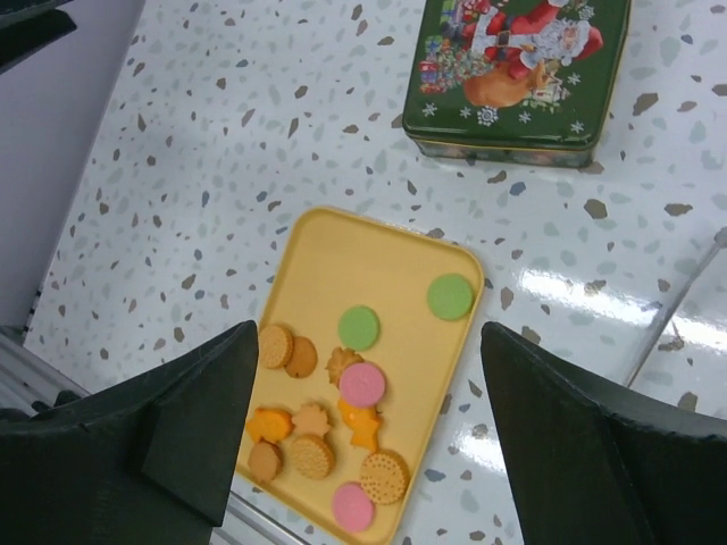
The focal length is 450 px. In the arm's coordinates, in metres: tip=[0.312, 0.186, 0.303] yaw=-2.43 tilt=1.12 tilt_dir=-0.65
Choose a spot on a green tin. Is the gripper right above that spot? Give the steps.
Green tin: at (511, 84)
Going straight down, the gripper lands at: (493, 356)
Error right in the image ~ 0.037 m
Error up in the image ~ 0.223 m
Image right, in the arm's axes = (cos(yaw), sin(yaw)) = (cos(-2.43), sin(-2.43)) = (-0.757, -0.653)
Image up, in the arm's axes = (-sin(yaw), cos(yaw)) = (0.653, -0.757)
Move = error right * image right + error up * image up = 0.037 * (-0.757, -0.653) + 0.223 * (0.653, -0.757) = (0.118, -0.193) m
New position = tip + move = (0.312, 0.186) + (0.118, -0.193) = (0.430, -0.007) m
Length of the move = sqrt(0.118**2 + (-0.193)**2) = 0.226 m
Lined up (within 0.02 m)? 0.226 >= 0.02, so no
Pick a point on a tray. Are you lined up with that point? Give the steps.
Tray: at (347, 260)
Going straight down, the gripper lands at: (493, 356)
Error right in the image ~ -0.147 m
Error up in the image ~ 0.103 m
Image right, in the arm's axes = (cos(yaw), sin(yaw)) = (cos(-2.43), sin(-2.43)) = (-0.757, -0.653)
Image up, in the arm's axes = (-sin(yaw), cos(yaw)) = (0.653, -0.757)
Move = error right * image right + error up * image up = -0.147 * (-0.757, -0.653) + 0.103 * (0.653, -0.757) = (0.179, 0.018) m
New position = tip + move = (0.312, 0.186) + (0.179, 0.018) = (0.491, 0.204) m
Length of the move = sqrt(0.179**2 + 0.018**2) = 0.180 m
Lined up (within 0.02 m)? 0.180 >= 0.02, so no
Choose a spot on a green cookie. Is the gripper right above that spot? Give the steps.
Green cookie: at (450, 295)
Going straight down, the gripper lands at: (493, 356)
Error right in the image ~ -0.035 m
Error up in the image ~ 0.057 m
Image right, in the arm's axes = (cos(yaw), sin(yaw)) = (cos(-2.43), sin(-2.43)) = (-0.757, -0.653)
Image up, in the arm's axes = (-sin(yaw), cos(yaw)) = (0.653, -0.757)
Move = error right * image right + error up * image up = -0.035 * (-0.757, -0.653) + 0.057 * (0.653, -0.757) = (0.064, -0.020) m
New position = tip + move = (0.312, 0.186) + (0.064, -0.020) = (0.376, 0.166) m
Length of the move = sqrt(0.064**2 + (-0.020)**2) = 0.067 m
Lined up (within 0.02 m)? 0.067 >= 0.02, so no
